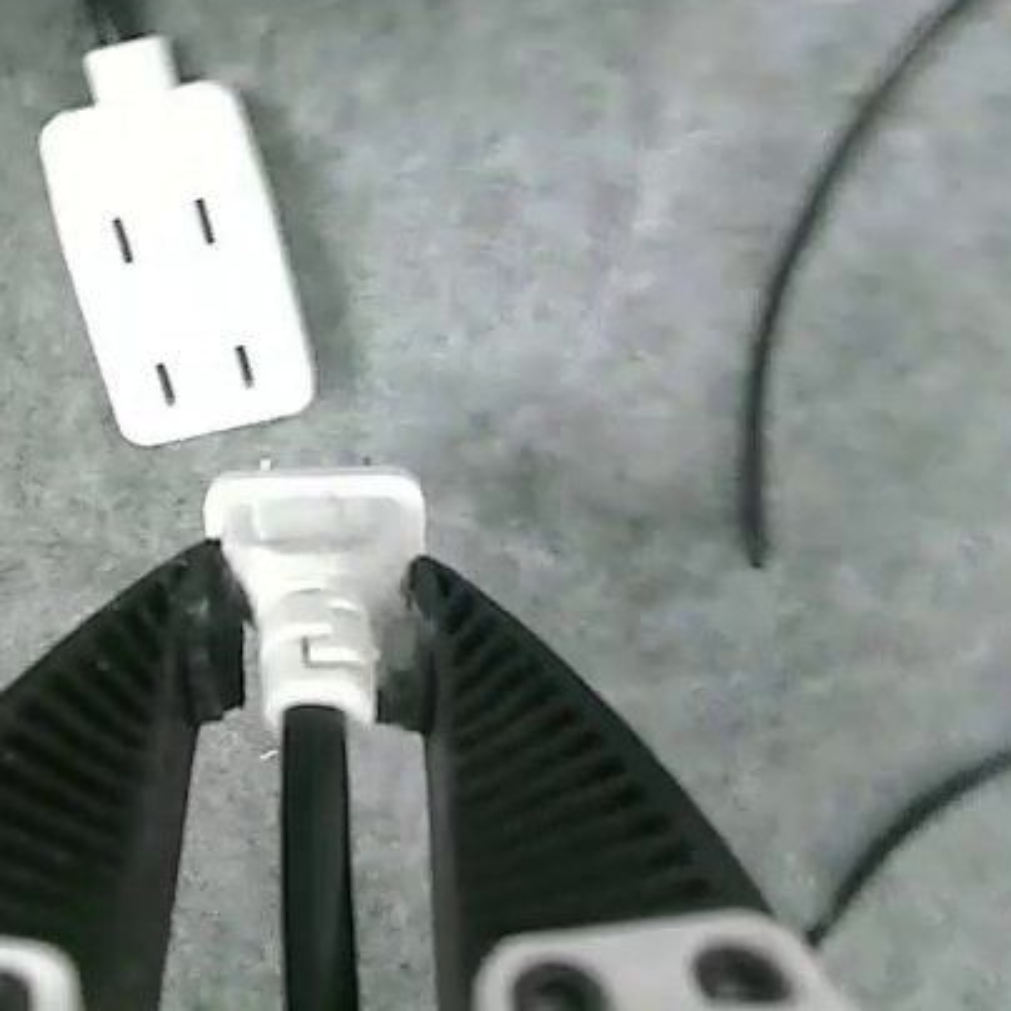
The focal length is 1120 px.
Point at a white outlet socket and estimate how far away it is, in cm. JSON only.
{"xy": [178, 264], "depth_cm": 16.8}
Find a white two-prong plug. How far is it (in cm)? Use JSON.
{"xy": [319, 541], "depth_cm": 13.1}
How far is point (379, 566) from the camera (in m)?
0.130
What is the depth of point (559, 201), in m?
0.185
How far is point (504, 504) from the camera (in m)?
0.204
